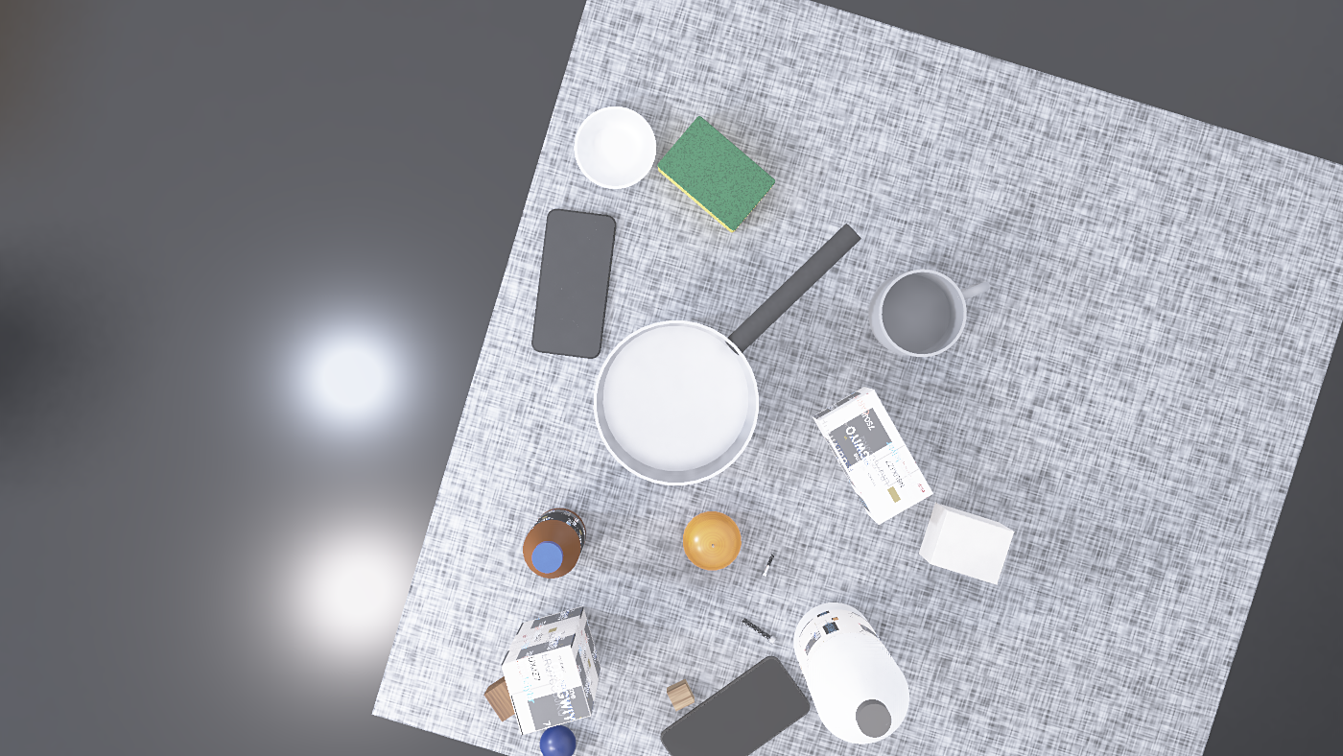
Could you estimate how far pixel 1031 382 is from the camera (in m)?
1.54

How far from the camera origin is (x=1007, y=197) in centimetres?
153.5

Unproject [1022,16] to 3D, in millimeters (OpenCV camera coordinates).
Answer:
(541, -557, 2176)

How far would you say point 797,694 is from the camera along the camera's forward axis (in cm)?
154.6

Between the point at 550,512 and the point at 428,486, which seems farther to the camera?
the point at 428,486

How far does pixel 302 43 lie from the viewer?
2177 mm

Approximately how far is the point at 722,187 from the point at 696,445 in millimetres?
280

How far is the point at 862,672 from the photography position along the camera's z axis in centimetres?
129.3

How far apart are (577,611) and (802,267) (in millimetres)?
444

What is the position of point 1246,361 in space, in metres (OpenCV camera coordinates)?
(0.628, -0.018, 1.541)

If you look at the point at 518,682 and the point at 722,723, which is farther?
the point at 722,723

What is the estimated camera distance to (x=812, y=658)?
139.4cm

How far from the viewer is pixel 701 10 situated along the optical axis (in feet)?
5.01

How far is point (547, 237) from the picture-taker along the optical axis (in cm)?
152.7

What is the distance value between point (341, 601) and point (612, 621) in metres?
0.80

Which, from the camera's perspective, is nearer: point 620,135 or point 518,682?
point 518,682

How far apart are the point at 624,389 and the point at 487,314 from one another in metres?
0.70
